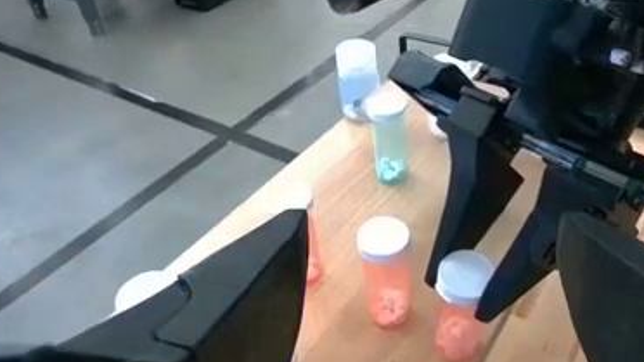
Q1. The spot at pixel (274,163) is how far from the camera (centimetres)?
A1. 217.1 cm

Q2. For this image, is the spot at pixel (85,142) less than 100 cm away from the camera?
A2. No

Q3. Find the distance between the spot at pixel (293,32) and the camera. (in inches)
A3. 120.9 in

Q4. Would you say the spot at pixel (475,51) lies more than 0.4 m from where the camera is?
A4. No

